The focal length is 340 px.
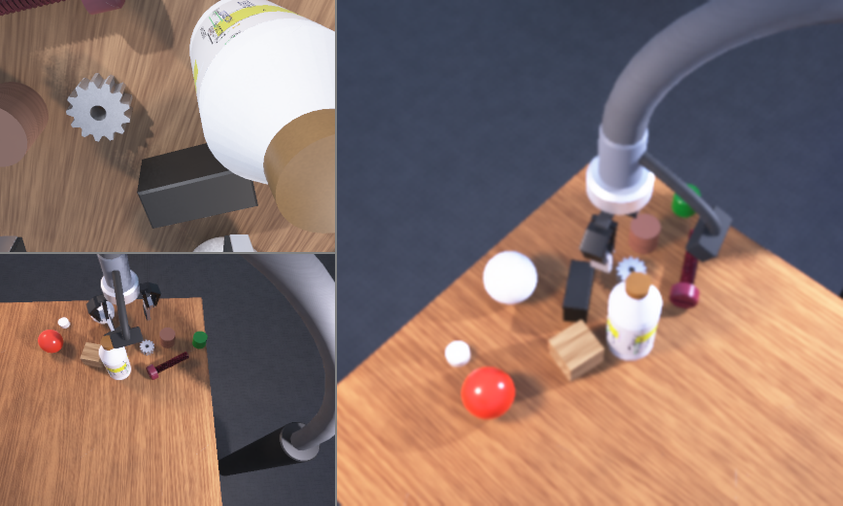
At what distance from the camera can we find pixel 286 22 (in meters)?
0.115

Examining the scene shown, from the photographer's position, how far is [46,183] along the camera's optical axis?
0.835ft

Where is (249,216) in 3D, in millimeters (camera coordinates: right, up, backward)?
(66, -73, -266)

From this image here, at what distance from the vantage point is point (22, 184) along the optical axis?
0.255 metres

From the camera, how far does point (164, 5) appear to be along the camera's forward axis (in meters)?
0.199

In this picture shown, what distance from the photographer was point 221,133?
0.112 metres

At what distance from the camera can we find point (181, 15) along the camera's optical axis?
201 millimetres

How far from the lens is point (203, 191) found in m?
0.204

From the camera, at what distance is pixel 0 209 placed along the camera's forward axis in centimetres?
26.7

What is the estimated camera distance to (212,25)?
161mm
